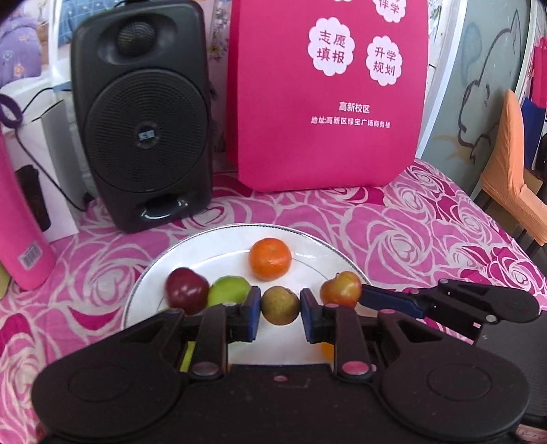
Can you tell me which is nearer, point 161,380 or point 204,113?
point 161,380

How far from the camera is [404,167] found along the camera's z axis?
1.194 ft

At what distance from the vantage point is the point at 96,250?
215 mm

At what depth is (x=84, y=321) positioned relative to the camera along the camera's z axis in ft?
0.523

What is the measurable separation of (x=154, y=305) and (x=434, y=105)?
0.680 m

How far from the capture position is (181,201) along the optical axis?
0.256 meters

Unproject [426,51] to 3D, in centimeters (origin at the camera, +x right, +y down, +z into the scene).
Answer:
(21.9, -27.6, 26.0)

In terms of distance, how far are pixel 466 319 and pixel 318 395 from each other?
128 mm

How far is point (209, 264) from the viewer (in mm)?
221

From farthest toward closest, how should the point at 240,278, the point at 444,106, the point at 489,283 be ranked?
the point at 444,106, the point at 489,283, the point at 240,278

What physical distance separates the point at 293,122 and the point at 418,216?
23.0 cm

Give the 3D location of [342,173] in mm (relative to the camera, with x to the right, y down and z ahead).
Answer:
(82, -81, 327)

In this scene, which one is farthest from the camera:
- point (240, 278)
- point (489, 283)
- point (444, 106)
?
point (444, 106)

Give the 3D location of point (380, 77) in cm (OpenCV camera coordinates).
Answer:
(12.9, -20.2, 26.4)

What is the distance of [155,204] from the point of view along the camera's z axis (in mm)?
245

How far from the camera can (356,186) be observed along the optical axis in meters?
0.355

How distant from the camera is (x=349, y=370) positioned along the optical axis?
0.058 metres

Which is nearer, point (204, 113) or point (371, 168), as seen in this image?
point (204, 113)

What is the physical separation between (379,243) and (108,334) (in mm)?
293

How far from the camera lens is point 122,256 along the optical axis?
21.6cm

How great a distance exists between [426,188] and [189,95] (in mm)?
414

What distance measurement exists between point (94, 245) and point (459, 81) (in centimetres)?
88.3
